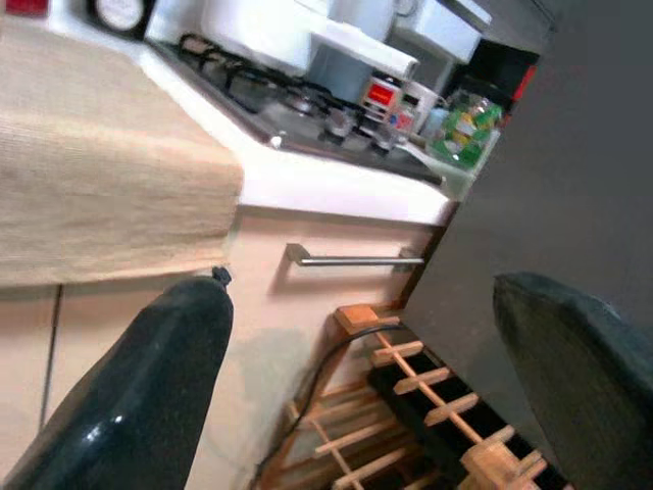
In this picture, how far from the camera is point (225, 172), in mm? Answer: 312mm
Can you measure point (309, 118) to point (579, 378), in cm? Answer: 51.8cm
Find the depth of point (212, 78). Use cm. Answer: 53.7cm
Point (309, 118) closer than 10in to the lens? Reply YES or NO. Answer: NO
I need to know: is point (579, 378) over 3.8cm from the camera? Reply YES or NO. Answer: YES
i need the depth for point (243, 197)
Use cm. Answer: 34.1cm
